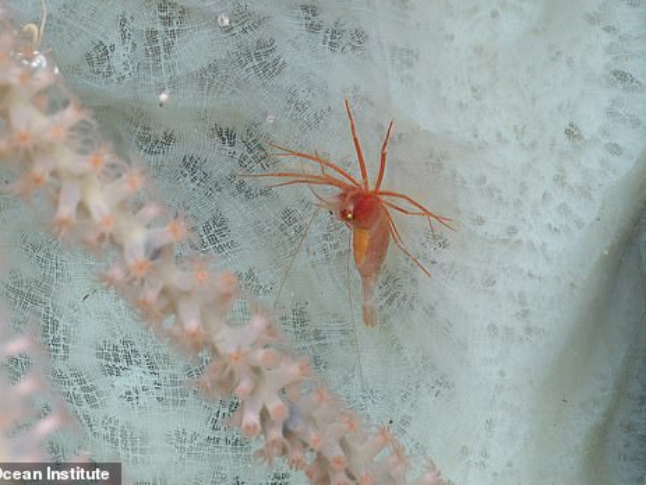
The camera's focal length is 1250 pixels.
Camera distance of the orange shrimp at (x=362, y=208)?
Options: 629mm | 307mm
Answer:
307mm
